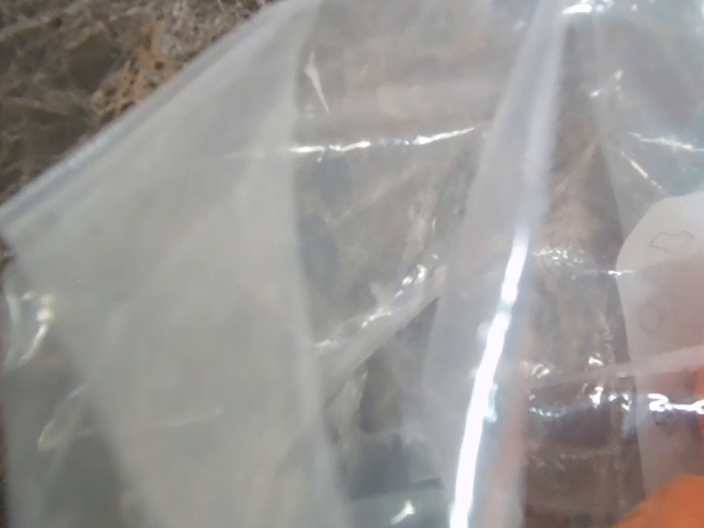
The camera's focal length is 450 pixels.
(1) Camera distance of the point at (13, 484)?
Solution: 9.2 centimeters
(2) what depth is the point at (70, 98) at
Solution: 10.1 centimeters
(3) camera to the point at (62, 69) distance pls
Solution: 10.1 centimeters
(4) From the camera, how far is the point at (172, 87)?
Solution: 10.6 centimeters
